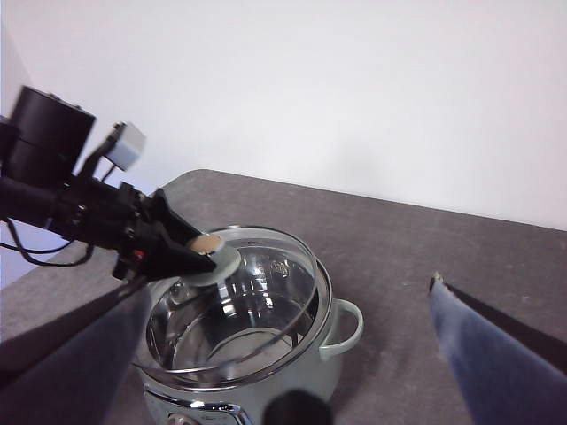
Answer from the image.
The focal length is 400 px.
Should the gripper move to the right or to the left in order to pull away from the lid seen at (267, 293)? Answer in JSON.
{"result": "right"}
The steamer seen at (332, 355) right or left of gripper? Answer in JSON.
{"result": "right"}
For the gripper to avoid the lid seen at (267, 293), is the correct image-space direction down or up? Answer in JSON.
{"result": "up"}
